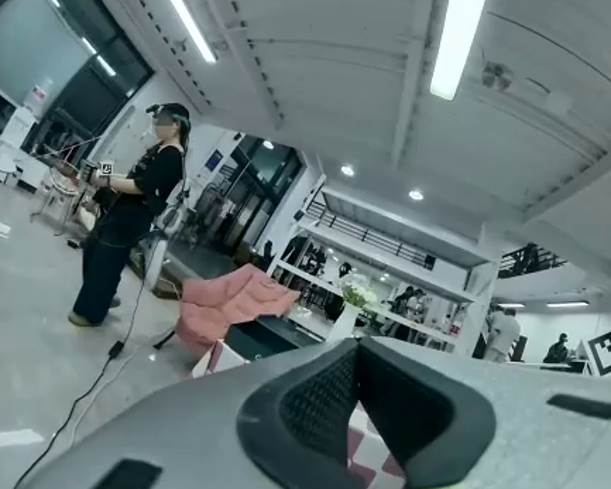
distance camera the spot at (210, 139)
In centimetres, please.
Looks like 431.3 cm.
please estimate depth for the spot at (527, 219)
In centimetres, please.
The camera is 175.9 cm from the spot at (527, 219).
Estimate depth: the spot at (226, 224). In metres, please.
About 6.044 m from the camera.
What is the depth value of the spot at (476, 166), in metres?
Looks like 1.840 m.
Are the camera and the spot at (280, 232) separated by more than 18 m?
No.
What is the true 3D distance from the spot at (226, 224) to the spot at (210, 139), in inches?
Best guess: 94.7 in.
